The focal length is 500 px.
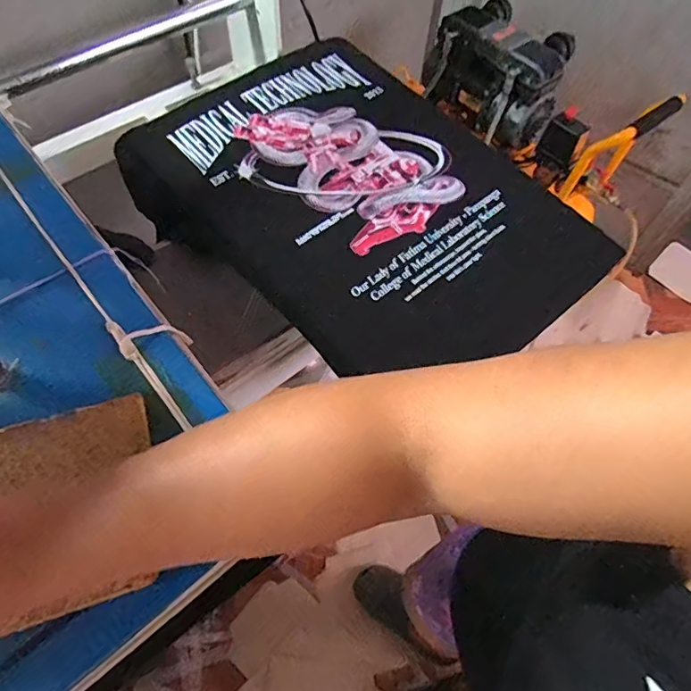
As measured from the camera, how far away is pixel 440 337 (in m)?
0.575

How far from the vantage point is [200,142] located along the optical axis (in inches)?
27.94

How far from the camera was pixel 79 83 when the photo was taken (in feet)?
2.796

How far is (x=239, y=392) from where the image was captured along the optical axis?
0.609 meters

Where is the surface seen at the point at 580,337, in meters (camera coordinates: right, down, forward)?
(0.733, -0.024, 1.545)

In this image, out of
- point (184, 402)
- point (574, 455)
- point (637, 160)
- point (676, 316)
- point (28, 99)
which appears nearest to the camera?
point (574, 455)

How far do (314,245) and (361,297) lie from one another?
0.096 meters

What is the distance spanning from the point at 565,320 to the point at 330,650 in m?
1.133

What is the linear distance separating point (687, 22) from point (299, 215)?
1.121 meters

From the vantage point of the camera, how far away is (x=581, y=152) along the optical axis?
3.295 feet

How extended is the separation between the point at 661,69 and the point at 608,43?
6.29 inches

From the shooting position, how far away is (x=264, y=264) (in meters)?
0.634

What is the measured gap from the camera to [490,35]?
3.202 ft

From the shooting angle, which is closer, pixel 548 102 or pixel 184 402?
pixel 184 402

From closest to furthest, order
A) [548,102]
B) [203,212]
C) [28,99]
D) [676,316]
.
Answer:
1. [203,212]
2. [28,99]
3. [548,102]
4. [676,316]

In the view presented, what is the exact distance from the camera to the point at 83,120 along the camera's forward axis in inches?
34.31

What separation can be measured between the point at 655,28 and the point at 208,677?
1814mm

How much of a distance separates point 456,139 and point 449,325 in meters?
0.301

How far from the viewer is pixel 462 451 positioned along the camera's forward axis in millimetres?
229

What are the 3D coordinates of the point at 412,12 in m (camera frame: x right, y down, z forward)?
(0.195, -0.964, 1.434)

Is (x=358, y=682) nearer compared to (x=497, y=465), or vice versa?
(x=497, y=465)

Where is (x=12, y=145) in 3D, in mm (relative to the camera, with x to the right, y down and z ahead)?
(-350, -211, 522)

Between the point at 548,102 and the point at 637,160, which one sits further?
the point at 637,160
